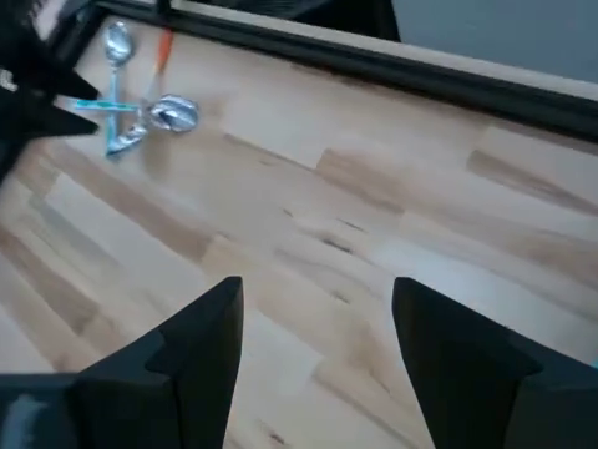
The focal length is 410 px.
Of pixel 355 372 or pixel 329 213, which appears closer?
pixel 355 372

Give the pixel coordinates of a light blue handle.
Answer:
(100, 105)

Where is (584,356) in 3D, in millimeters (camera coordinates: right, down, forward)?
(177, 81, 253)

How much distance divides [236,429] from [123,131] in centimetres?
36.4

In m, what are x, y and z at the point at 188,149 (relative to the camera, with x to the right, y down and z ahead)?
(-0.121, -0.082, 0.437)

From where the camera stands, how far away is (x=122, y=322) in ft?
1.299

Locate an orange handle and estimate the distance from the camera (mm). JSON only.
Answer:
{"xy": [162, 51], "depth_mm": 507}

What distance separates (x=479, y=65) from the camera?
0.328 m

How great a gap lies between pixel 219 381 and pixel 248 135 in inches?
13.92

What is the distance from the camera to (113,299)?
41.0cm

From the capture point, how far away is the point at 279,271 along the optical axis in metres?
0.349

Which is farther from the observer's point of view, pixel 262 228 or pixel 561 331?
pixel 262 228

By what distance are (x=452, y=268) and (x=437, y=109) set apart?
136 mm

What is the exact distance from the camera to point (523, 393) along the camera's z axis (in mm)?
58

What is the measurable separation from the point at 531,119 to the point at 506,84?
32 millimetres

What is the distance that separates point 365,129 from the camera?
1.185 feet

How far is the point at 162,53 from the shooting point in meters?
0.506

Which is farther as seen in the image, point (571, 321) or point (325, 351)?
point (325, 351)

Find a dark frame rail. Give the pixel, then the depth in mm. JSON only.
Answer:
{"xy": [439, 80], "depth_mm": 335}

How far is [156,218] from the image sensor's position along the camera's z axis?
1.386ft
